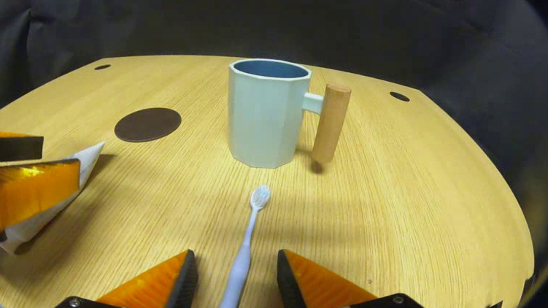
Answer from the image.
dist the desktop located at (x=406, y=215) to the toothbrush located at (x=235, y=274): 18.9 cm
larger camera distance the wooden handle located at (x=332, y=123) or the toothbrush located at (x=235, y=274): the wooden handle
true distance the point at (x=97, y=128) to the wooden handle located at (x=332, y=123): 33.0 cm
